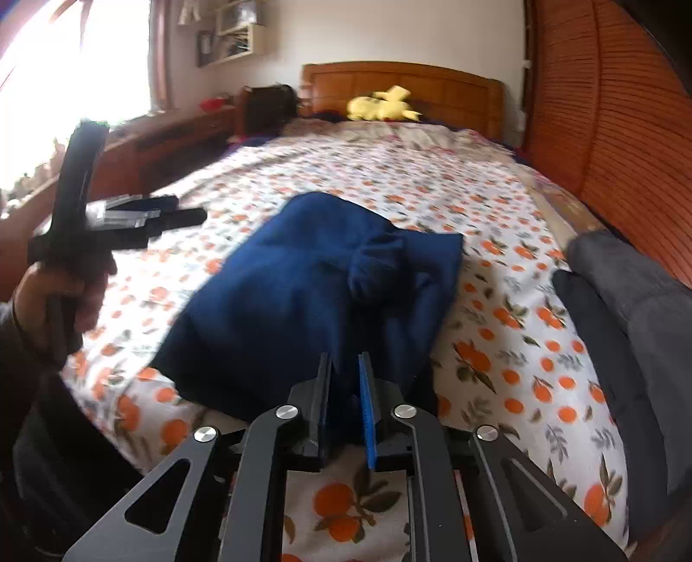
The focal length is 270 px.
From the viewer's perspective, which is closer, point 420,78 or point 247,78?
point 420,78

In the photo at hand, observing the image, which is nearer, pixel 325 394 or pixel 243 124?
pixel 325 394

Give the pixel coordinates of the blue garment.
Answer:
(312, 294)

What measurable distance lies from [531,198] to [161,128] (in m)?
1.801

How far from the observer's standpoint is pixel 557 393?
184 mm

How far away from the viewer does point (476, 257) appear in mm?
385

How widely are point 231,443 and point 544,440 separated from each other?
219 mm

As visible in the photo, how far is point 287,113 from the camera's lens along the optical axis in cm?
156.8

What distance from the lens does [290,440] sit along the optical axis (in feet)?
0.224

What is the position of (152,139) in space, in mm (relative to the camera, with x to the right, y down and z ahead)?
(-1105, -876, 1010)

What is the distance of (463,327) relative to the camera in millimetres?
263

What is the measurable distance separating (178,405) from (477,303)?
0.349 meters

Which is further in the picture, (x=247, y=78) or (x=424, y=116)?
(x=247, y=78)

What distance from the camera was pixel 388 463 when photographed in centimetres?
6.3

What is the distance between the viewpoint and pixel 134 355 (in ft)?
0.733

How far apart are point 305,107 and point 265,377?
2113 millimetres

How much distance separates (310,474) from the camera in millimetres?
153

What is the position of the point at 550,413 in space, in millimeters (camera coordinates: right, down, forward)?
(182, 106, 167)
